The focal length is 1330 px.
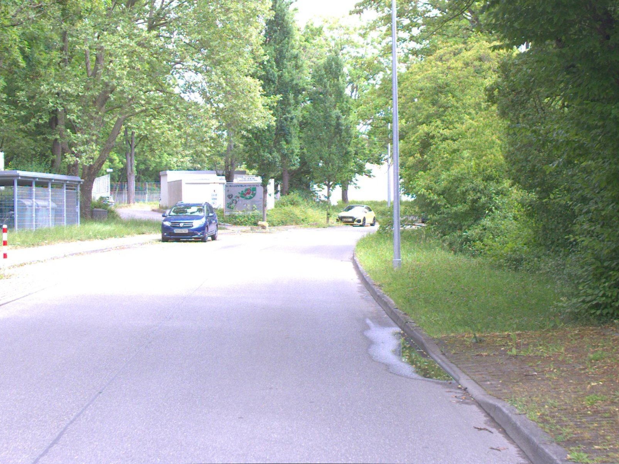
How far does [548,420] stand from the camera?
8947mm

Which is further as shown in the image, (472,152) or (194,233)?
(194,233)

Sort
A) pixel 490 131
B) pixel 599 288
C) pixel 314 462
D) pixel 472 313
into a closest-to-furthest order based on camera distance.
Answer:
pixel 314 462 → pixel 599 288 → pixel 472 313 → pixel 490 131

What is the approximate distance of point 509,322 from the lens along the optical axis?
1570 centimetres

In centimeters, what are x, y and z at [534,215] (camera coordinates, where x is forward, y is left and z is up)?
(2661, -450, 32)

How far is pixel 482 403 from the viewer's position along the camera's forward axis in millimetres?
10356

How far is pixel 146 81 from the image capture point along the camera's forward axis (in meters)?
60.0

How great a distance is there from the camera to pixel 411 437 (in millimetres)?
8902

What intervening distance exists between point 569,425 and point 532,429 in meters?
0.29

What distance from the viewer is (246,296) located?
21937 millimetres

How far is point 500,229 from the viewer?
103ft

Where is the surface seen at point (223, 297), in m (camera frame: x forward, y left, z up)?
(21.68, 1.41, -1.07)

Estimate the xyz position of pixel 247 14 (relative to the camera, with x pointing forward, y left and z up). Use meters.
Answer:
(57.90, 2.73, 9.44)

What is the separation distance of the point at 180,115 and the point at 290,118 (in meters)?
10.4

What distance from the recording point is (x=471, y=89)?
3784 centimetres

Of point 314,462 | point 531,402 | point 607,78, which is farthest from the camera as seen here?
point 607,78

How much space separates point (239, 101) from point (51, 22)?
1570cm

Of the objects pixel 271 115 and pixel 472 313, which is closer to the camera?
pixel 472 313

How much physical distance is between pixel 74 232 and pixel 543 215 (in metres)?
24.6

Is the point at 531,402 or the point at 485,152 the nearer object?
the point at 531,402

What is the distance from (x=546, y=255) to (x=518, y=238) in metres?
2.04

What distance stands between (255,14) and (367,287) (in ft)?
113

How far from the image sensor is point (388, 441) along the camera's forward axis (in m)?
8.67
